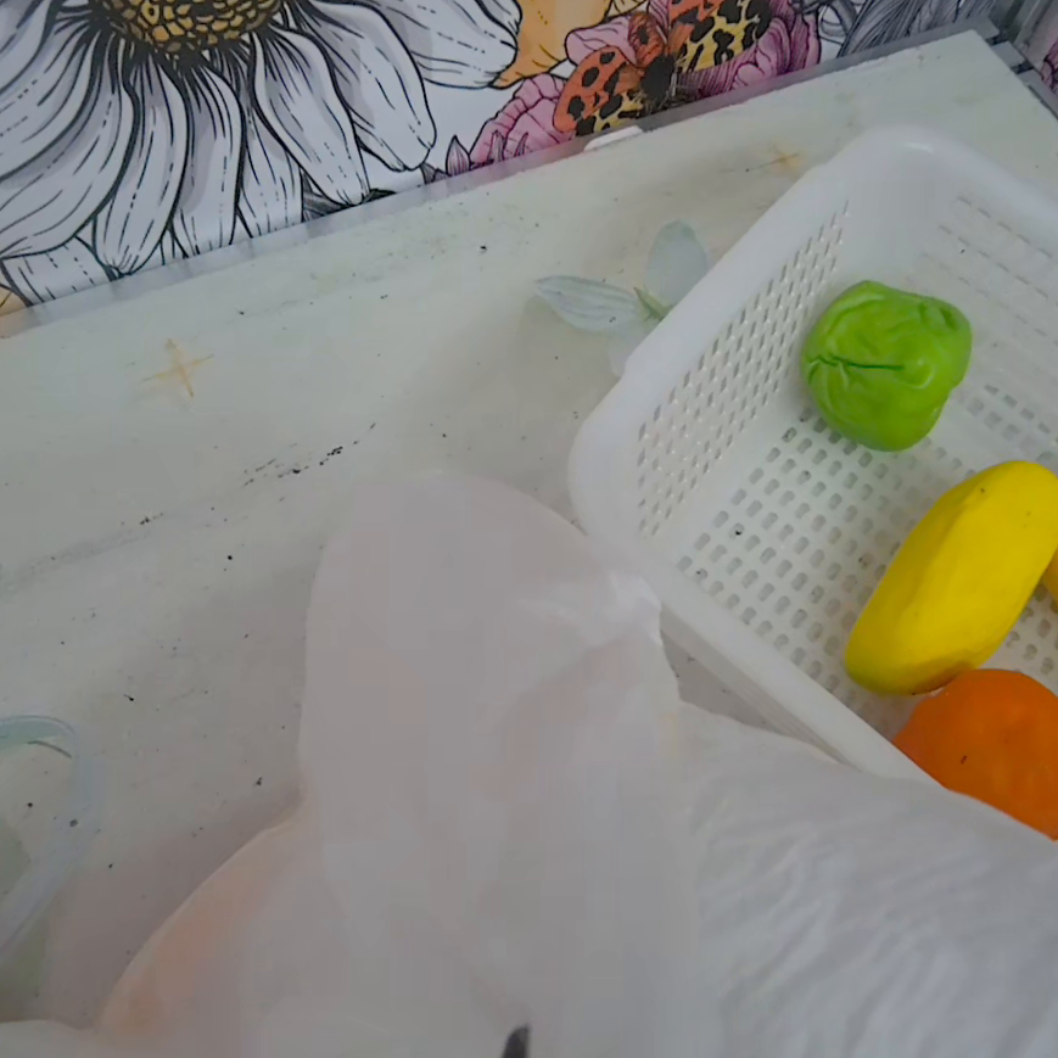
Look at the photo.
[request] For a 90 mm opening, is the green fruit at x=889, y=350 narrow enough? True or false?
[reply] True.
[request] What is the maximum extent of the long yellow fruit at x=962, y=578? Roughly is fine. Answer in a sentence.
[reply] The longest side of the long yellow fruit at x=962, y=578 is approximately 120 mm.
